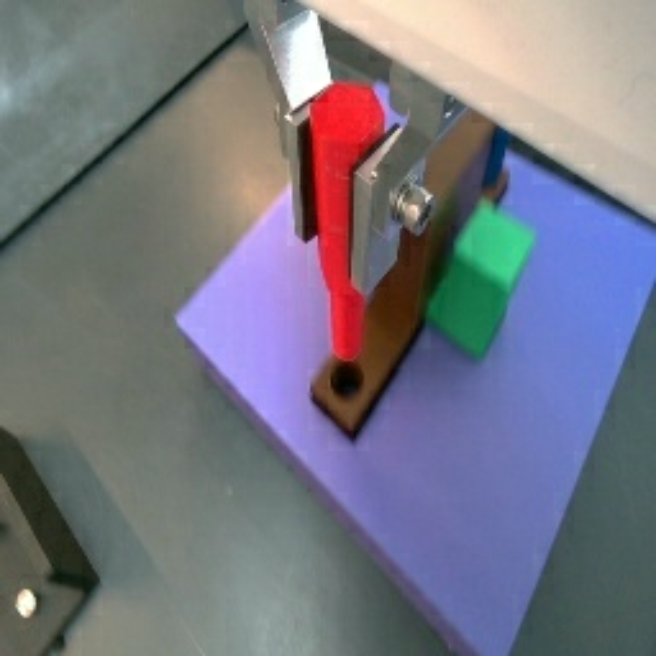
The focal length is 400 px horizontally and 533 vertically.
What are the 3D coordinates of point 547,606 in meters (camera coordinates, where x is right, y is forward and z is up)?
(0.130, 0.227, -0.120)

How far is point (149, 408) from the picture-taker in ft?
0.97

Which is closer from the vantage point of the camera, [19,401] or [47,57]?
[19,401]

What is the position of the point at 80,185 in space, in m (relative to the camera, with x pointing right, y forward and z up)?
(-0.243, 0.401, 0.108)

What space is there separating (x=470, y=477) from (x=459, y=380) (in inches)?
1.64

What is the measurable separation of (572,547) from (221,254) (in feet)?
0.99

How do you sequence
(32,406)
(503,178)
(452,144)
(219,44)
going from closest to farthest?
(452,144)
(503,178)
(32,406)
(219,44)

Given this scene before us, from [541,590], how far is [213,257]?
11.75 inches

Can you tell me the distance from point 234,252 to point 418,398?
0.14m

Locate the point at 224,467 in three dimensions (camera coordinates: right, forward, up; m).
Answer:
(-0.066, 0.274, -0.072)

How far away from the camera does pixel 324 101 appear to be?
0.12 metres

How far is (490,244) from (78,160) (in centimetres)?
40.0

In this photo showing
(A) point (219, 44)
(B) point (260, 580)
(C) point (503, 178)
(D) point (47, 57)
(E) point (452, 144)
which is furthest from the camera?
(A) point (219, 44)

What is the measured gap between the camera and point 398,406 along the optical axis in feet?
0.74

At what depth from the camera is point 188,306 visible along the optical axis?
26.4 centimetres

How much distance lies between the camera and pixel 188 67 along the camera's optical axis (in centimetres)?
45.4

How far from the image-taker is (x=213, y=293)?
0.873 feet

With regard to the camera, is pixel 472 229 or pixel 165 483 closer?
pixel 472 229

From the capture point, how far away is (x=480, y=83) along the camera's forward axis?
0.07 meters

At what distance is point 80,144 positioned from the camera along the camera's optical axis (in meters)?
0.40

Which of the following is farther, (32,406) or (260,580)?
(32,406)

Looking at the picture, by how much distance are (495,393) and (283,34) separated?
178 mm

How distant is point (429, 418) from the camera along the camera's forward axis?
0.22 meters
